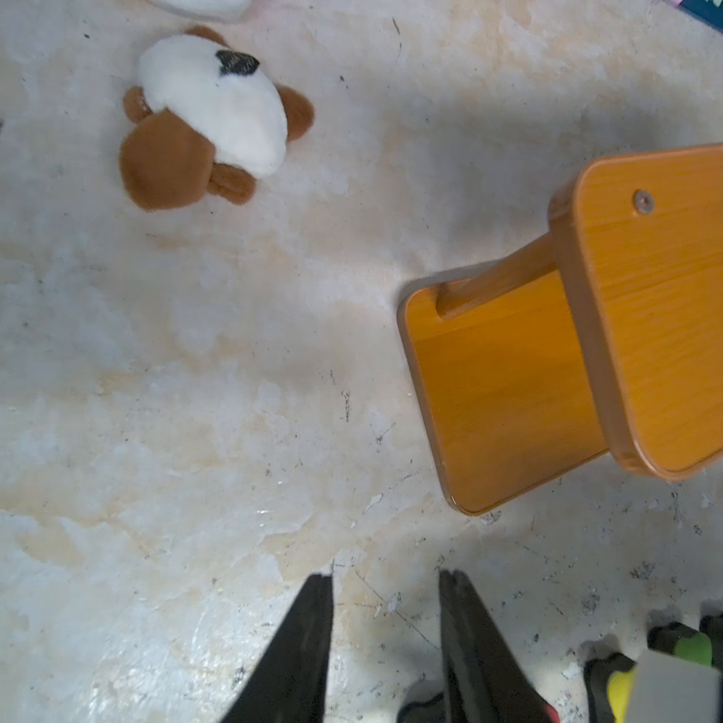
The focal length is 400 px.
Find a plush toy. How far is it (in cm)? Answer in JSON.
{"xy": [220, 122], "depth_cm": 19.8}
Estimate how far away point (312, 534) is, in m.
0.22
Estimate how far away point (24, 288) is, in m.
0.19
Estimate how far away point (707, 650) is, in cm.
28.8
